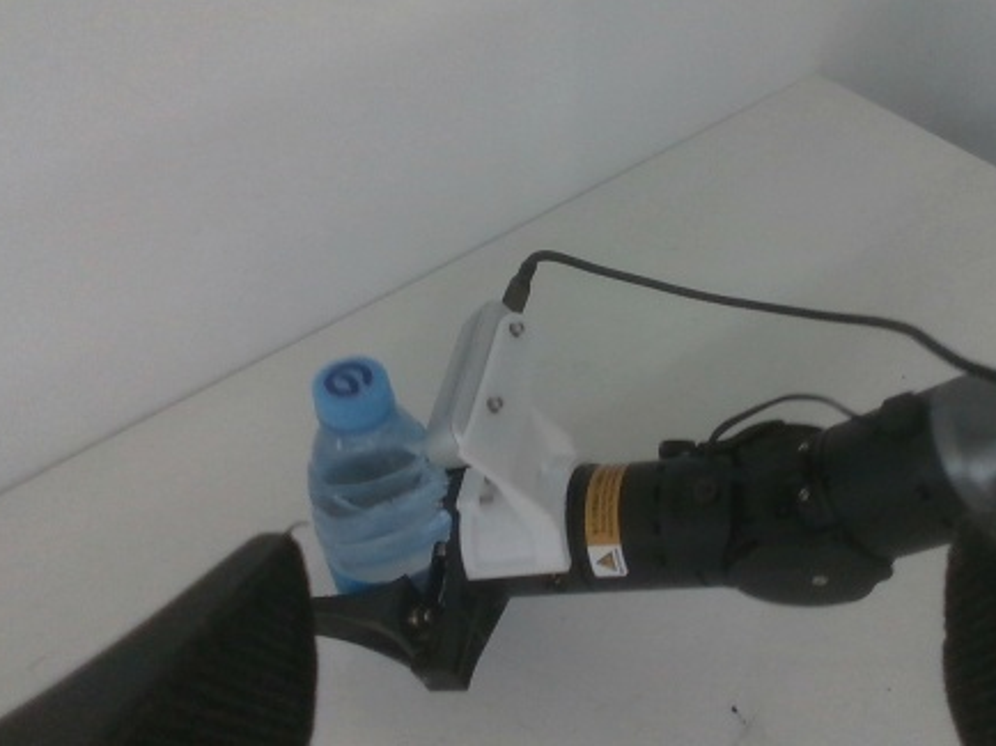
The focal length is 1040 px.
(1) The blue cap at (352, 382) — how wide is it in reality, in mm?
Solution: Roughly 32 millimeters
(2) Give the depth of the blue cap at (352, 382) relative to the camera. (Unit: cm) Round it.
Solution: Roughly 44 centimeters
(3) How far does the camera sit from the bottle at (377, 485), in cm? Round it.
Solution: Roughly 45 centimeters
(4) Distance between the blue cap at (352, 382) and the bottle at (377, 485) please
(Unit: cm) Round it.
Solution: Roughly 5 centimeters
